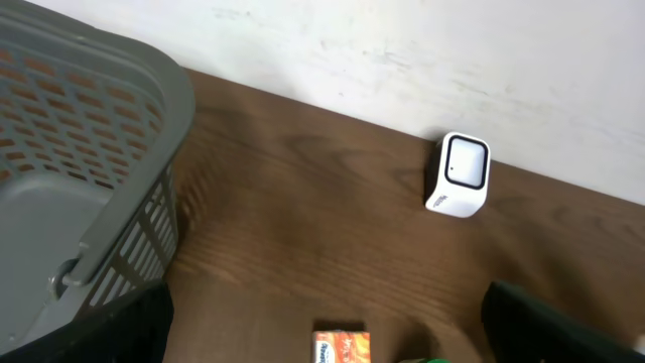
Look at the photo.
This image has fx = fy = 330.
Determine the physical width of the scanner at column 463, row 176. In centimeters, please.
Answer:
My estimate is 10.0 centimeters.
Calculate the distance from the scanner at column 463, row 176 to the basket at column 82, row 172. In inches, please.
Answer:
Just about 21.9 inches.
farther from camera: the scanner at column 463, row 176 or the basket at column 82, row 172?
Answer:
The scanner, it's more distant.
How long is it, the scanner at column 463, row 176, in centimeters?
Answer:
My estimate is 14.2 centimeters.
